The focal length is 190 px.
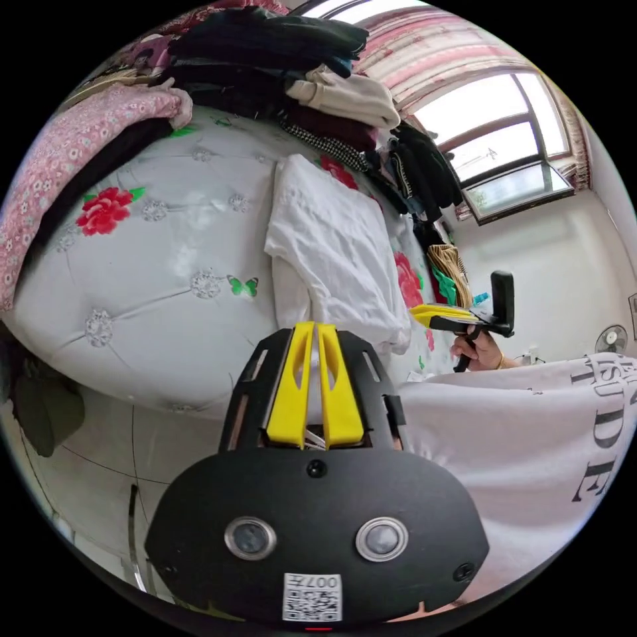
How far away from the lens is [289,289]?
0.723ft

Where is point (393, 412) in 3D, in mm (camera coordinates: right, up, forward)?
(29, -36, 69)

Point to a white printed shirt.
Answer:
[531, 451]

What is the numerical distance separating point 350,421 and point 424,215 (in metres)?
0.828

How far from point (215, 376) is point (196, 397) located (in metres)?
0.031

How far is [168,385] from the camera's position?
13.9 centimetres

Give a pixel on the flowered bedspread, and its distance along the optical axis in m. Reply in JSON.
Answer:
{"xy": [166, 265], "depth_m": 0.151}

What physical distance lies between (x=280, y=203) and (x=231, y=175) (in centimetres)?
10.5

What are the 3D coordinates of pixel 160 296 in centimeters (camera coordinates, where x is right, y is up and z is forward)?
(-16.1, 2.7, 14.3)

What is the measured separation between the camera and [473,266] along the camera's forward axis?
1645mm

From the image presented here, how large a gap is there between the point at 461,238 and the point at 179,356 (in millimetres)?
2605

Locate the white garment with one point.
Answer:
(332, 252)

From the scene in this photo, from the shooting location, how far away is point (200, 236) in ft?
0.591

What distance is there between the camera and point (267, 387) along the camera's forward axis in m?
0.076

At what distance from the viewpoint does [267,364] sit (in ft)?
0.284

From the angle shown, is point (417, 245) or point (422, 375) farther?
point (417, 245)

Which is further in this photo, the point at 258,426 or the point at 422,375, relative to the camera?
the point at 422,375

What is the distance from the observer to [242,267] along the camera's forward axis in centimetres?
21.0

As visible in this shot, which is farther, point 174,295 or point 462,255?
point 462,255

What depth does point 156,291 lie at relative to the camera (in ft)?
0.461
